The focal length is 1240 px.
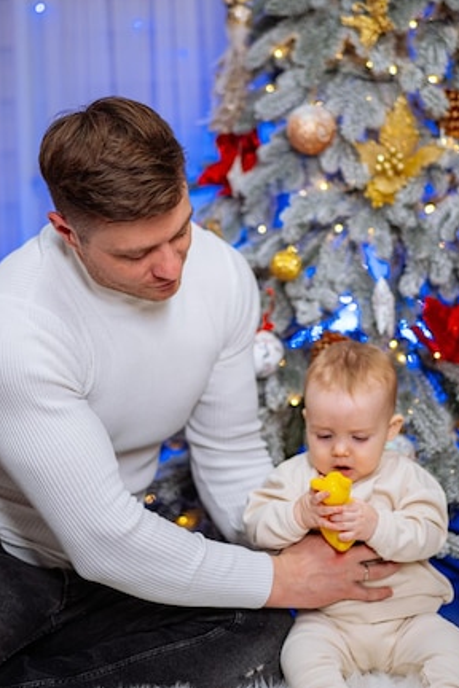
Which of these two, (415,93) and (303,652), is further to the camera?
(415,93)

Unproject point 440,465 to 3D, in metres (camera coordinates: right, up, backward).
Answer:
(0.48, -0.28, -2.81)

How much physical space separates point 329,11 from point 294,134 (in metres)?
0.32

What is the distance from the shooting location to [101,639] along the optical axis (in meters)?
2.27

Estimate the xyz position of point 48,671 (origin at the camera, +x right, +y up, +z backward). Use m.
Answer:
(-0.32, -0.57, -2.19)

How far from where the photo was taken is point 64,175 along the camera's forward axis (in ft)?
6.32

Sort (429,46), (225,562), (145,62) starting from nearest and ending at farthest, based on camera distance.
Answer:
(225,562)
(429,46)
(145,62)

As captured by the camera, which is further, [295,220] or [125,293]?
[295,220]

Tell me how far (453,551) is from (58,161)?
4.28 feet

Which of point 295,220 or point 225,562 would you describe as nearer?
point 225,562

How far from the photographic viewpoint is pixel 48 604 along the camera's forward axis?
2234mm

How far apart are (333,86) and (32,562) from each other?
4.44 feet

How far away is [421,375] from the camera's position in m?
2.93

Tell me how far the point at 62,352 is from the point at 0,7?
2.21 metres

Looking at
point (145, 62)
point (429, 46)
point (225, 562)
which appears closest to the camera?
point (225, 562)

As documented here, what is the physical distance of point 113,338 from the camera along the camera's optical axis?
7.04 feet

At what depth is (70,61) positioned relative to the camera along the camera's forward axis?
3.91 m

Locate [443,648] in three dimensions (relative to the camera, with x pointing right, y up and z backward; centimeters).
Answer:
(37, -53, -215)

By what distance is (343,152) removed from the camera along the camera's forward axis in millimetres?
2934

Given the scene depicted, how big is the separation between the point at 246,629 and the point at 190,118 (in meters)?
2.01

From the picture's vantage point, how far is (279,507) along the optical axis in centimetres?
222

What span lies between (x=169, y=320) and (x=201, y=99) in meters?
1.79

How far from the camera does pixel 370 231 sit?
9.56 ft
